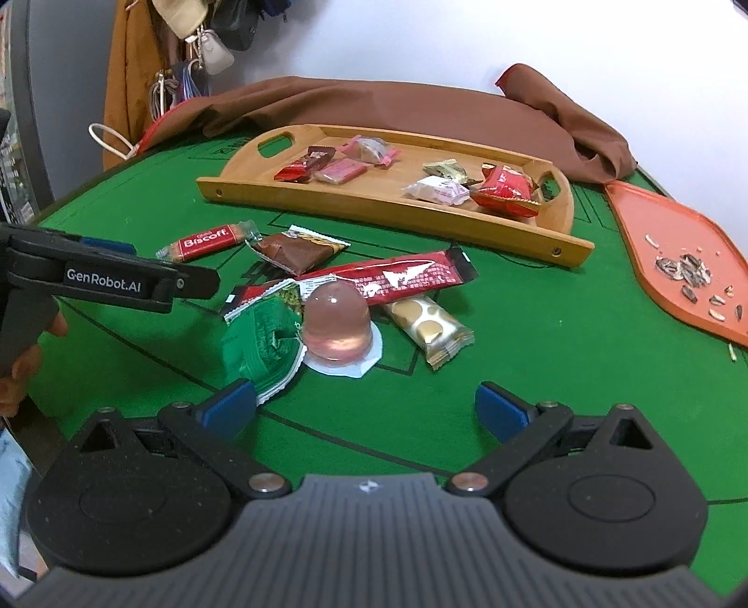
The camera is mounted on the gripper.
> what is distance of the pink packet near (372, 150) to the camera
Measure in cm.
The pink packet near (372, 150) sits about 37.8 centimetres away.
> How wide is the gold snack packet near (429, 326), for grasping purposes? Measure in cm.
Somewhere near 2.5 centimetres.
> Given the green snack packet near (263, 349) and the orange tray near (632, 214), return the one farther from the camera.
The orange tray is further away.
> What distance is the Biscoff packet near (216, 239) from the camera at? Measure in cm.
About 26.0 centimetres.
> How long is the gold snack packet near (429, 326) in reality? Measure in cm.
4.1 centimetres.
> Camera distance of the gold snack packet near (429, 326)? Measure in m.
Roughly 0.184 metres.
